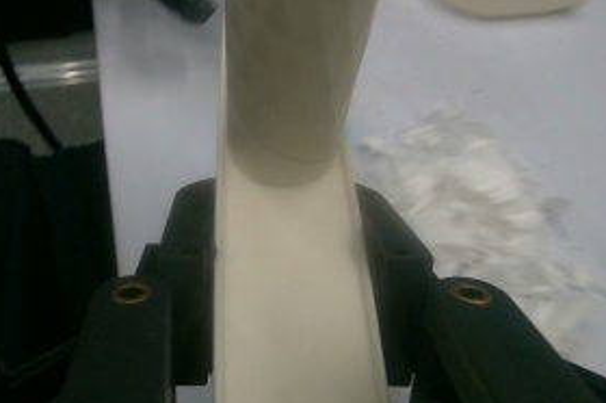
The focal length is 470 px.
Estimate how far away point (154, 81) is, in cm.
27.9
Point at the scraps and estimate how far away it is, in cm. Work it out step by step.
Position in the image: (481, 215)
Opposite edges: (395, 137), (586, 320)
Size in the image = √((586 - 395)² + (320 - 137)²) = 265 px
Real size ≈ 12.1 cm
Distance from the camera = focal length × real size / size in the image = 470 × 12.1 / 265 = 21.5 cm
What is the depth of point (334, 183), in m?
0.098
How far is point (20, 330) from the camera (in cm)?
22.3
